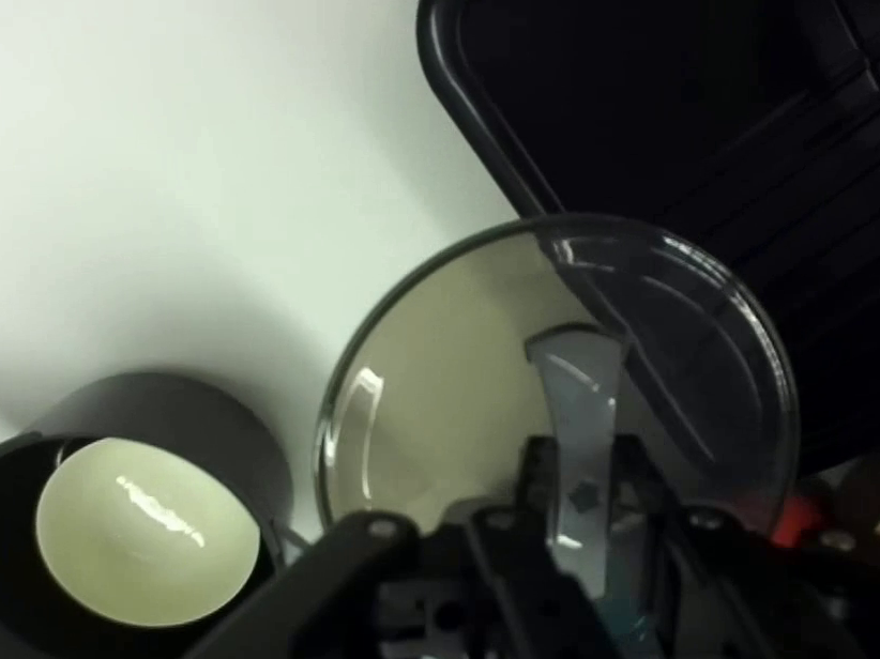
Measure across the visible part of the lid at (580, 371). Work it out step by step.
Actual size ≈ 10.7 cm
Edges: (335, 373), (788, 371)
Apparent size = √((788 − 335)² + (373 − 371)²) = 453 px
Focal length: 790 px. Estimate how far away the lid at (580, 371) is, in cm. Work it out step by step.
Depth = focal length × actual size / apparent size = 790 × 10.7 / 453 = 18.7 cm
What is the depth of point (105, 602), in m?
0.30
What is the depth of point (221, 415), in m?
0.29
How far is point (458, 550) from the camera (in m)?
0.12
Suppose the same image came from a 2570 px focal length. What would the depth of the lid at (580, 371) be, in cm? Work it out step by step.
Depth = focal length × actual size / apparent size = 2570 × 10.7 / 453 = 60.7 cm
